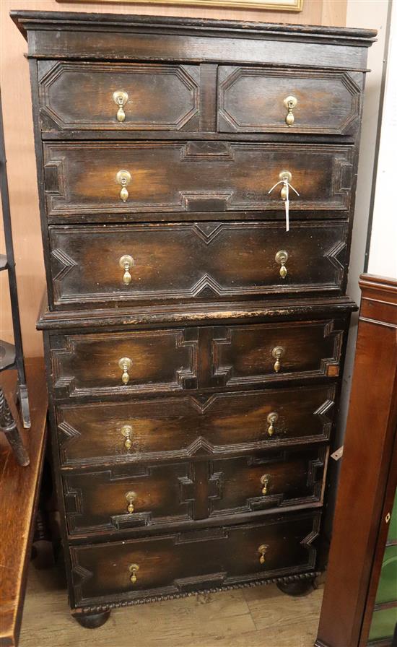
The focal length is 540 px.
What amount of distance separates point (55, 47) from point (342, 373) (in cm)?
130

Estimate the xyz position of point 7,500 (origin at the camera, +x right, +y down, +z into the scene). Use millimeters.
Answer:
(-543, 504, 1538)

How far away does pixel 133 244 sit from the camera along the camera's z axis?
5.15 ft

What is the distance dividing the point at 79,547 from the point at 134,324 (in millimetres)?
811

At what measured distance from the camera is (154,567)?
6.24ft

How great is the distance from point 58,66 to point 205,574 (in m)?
1.71

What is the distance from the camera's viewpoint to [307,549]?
203 cm

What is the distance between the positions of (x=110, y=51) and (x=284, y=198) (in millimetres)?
624

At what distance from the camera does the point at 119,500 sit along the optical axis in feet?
5.90

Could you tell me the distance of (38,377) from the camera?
2.12 metres

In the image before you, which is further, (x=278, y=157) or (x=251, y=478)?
(x=251, y=478)

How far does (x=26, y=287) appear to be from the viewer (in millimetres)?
2150

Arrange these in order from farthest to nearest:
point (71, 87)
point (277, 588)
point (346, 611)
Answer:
point (277, 588), point (346, 611), point (71, 87)

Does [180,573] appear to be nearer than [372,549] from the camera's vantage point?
No

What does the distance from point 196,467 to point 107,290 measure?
0.67 m

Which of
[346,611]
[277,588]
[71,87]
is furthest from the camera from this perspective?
[277,588]

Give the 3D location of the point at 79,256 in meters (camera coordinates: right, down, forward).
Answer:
(-0.34, -0.19, 1.54)

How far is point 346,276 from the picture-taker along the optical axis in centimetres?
174

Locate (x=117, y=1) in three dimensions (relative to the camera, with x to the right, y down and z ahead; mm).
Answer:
(-288, -1145, 1921)

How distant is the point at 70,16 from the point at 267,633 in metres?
2.05

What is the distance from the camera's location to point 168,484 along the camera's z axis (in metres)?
1.82

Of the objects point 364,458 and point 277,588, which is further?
point 277,588

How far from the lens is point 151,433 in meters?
1.74
